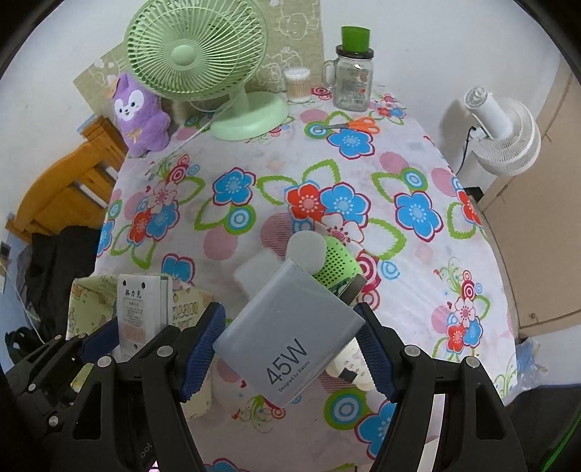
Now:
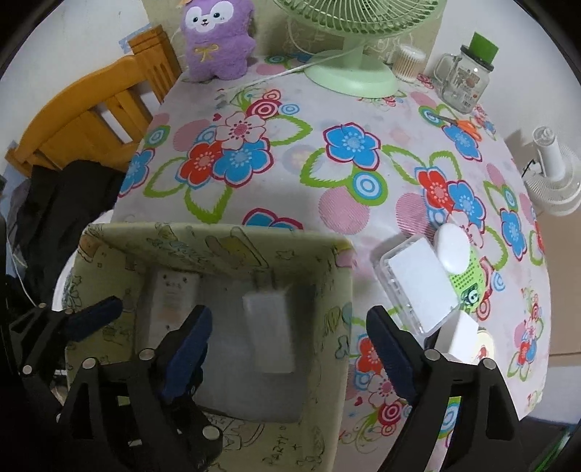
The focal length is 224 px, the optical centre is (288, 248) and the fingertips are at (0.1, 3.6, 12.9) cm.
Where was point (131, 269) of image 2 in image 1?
[103, 303]
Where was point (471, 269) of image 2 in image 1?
[340, 266]
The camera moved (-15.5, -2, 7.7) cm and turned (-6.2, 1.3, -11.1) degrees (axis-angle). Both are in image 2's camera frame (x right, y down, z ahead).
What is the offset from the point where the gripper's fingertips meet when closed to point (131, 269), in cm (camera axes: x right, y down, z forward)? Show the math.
In image 1: (103, 303)
Lens distortion: too large to triangulate
Depth: about 17.2 cm
Right of the camera: about -14.7 cm
Down from the camera: about 2.0 cm
From the fingertips = (right, down, depth) - fingertips = (-14.7, 2.0, 17.2) - (0.1, 3.6, 12.9) = (-14.8, -1.6, 4.3) cm
Between the fingers? no
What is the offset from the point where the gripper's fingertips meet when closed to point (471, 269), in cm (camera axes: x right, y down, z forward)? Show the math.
In image 1: (340, 266)
Lens distortion: too large to triangulate
Depth: about 19.2 cm
Right of the camera: about 20.9 cm
Down from the camera: about 2.4 cm
From the fingertips = (right, down, depth) - fingertips = (20.9, 2.4, 19.2) - (0.1, 3.6, 12.9) = (20.8, -1.2, 6.3) cm
Between the fingers? no
